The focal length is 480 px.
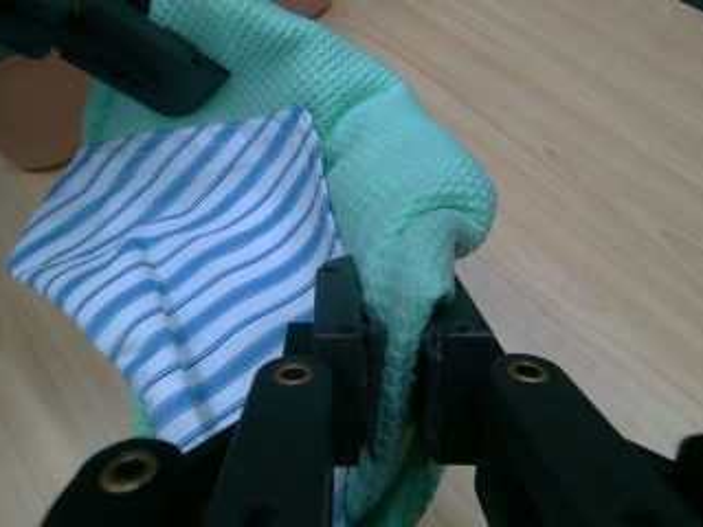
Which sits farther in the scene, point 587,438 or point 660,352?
point 660,352

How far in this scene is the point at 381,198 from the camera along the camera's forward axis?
0.318ft

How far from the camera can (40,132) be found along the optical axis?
25.4 centimetres

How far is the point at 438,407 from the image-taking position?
7.5 cm

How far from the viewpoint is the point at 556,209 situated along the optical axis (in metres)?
0.265

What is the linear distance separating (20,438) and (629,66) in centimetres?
40.5

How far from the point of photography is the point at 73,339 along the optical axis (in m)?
0.229

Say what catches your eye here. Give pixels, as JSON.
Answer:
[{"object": "striped cloth", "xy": [194, 264]}]

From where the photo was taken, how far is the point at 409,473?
8.9 centimetres

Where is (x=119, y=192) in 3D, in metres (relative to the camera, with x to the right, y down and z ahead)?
(-0.068, -0.021, 0.137)

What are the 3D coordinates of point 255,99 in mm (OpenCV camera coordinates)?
(-27, -47, 136)

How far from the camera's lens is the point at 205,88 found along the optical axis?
0.434ft

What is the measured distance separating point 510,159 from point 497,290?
0.087 metres

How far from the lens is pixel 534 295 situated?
240mm

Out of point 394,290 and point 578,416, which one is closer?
point 578,416

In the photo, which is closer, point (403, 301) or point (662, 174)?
point (403, 301)

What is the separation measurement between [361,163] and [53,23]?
0.083m
